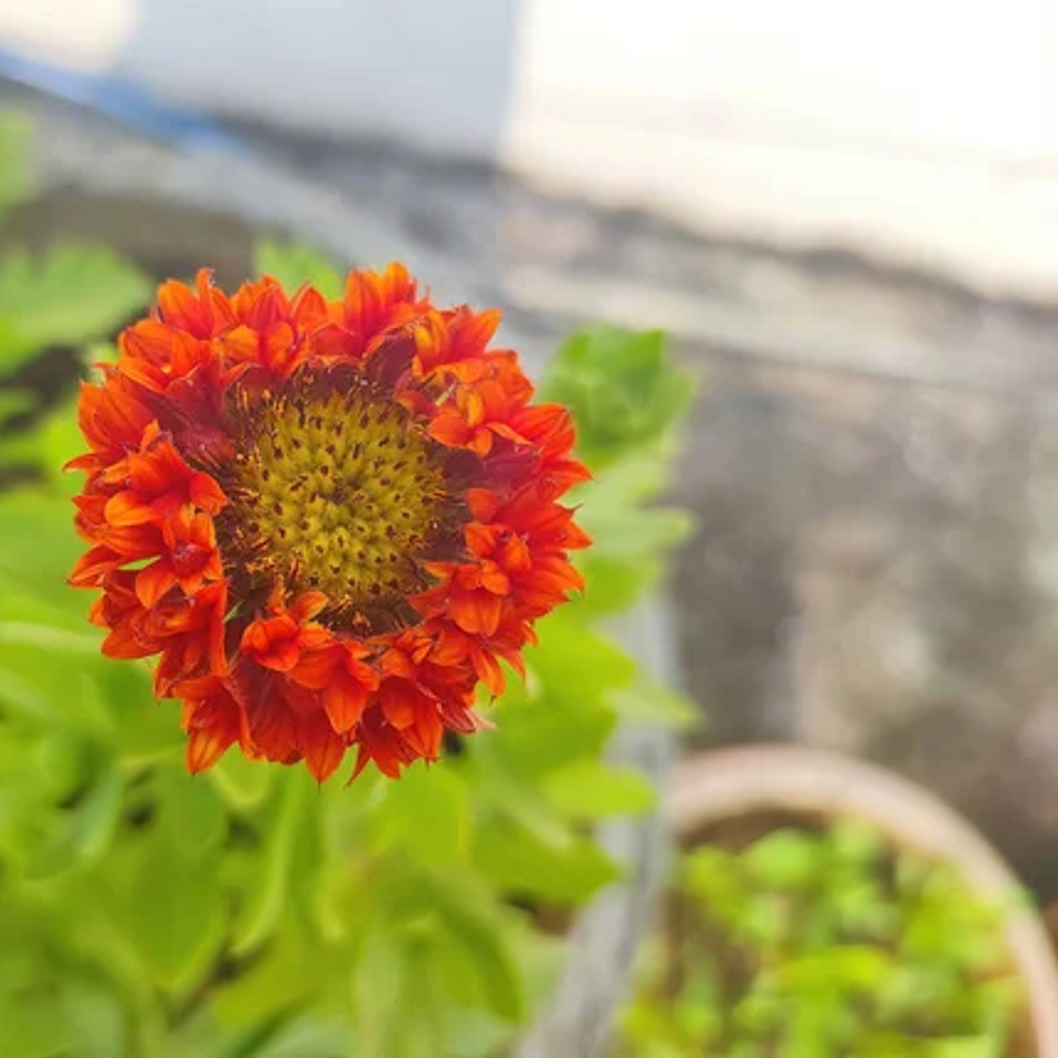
Question: Quick one: is the flower disc florets under 100mm wide? Format: JSON
Answer: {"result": true}

Question: From this photo, how wide is the yellow flower center, in mm? Format: JSON
Answer: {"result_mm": 25}

Question: I'd like the distance from the camera to the flower disc florets. Use mm. Format: JSON
Answer: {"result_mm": 213}

